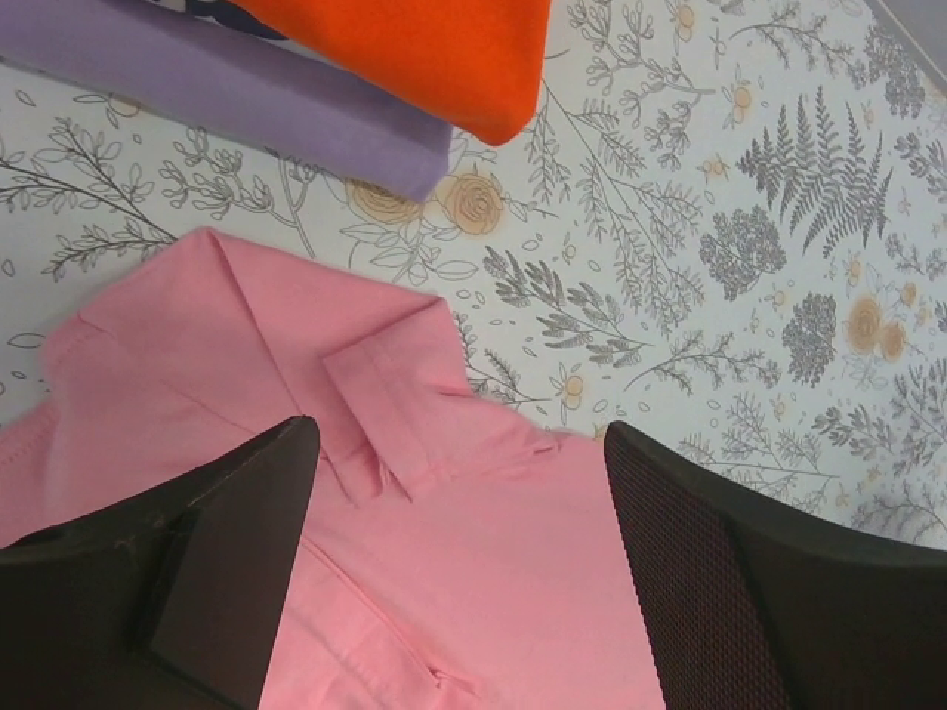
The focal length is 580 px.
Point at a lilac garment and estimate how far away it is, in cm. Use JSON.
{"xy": [222, 80], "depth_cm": 18.6}
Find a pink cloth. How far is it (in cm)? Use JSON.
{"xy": [462, 580], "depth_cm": 27.8}
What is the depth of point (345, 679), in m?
0.25
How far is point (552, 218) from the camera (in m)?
0.28
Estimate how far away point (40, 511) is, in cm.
19.8
